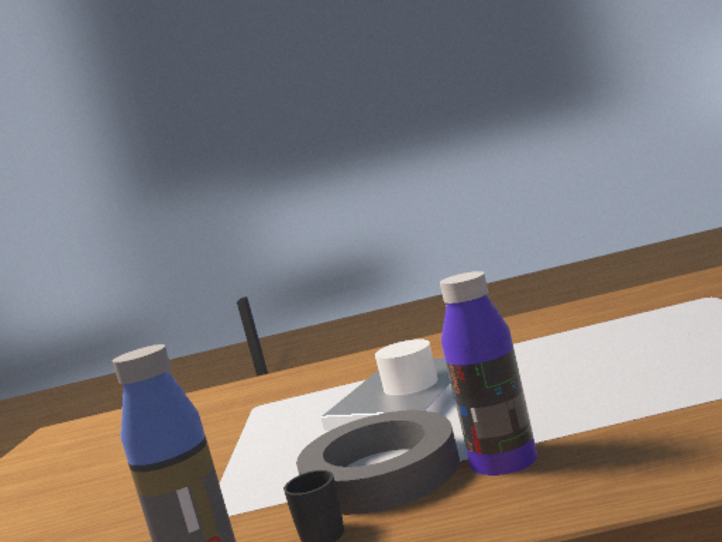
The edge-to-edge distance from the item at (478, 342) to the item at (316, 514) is 0.095 m.
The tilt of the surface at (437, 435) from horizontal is 1 deg.
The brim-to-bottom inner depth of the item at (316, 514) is 0.029 m.
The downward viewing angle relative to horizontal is 8 deg.
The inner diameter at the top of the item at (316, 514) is 0.029 m.
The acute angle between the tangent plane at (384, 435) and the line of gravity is 0 deg.
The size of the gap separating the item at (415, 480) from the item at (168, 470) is 0.064 m.
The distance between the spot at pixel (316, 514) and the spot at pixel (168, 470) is 0.094 m.
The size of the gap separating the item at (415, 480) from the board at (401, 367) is 0.024 m.
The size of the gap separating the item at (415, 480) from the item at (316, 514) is 0.008 m.
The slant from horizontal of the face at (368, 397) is 0 deg.
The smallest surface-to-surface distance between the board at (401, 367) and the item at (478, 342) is 0.081 m.
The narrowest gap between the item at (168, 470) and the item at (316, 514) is 0.036 m.
